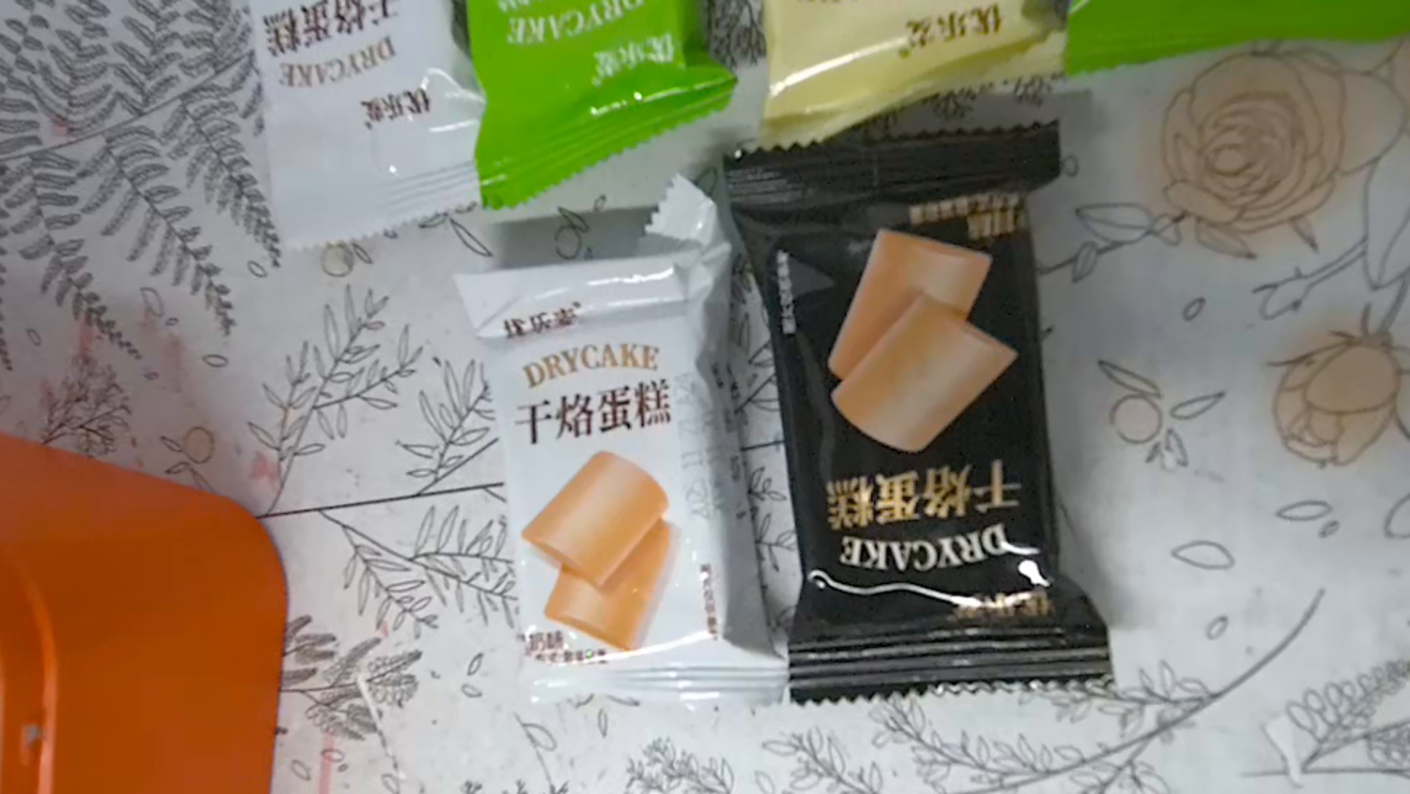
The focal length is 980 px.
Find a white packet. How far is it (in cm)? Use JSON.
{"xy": [600, 337], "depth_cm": 17.4}
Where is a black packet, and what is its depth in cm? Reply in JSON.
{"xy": [940, 598], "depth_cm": 15.9}
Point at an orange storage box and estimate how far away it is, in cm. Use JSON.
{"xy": [85, 586], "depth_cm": 17.9}
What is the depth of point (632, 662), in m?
0.177
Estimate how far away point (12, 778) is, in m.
0.168
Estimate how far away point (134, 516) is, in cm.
20.0
